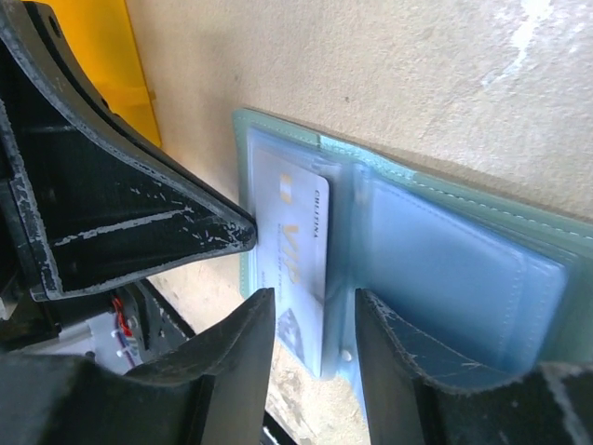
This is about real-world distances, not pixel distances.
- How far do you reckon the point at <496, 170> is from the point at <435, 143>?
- Roughly 1.9 cm in a straight line.
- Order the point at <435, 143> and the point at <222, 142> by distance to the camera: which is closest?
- The nearer one is the point at <435, 143>.
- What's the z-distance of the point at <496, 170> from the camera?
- Approximately 10.2 cm.
